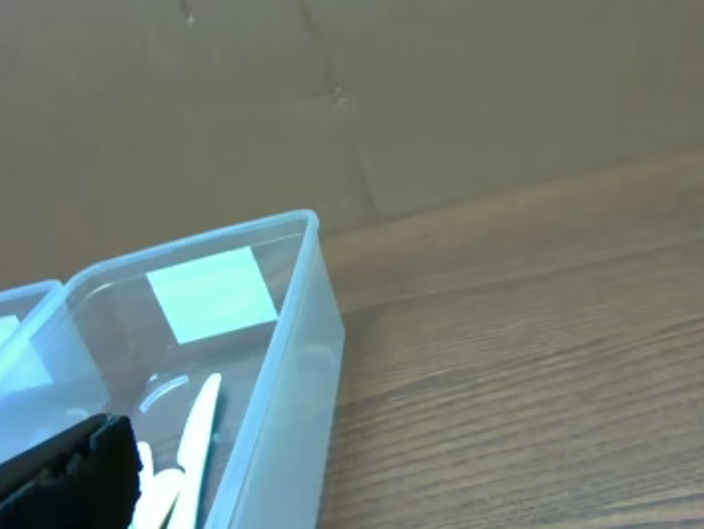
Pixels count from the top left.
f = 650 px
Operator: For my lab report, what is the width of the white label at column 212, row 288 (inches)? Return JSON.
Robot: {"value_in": 3.2}
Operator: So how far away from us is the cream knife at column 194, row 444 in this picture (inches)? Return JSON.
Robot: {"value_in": 16.0}
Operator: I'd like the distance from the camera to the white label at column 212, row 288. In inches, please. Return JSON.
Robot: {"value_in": 18.6}
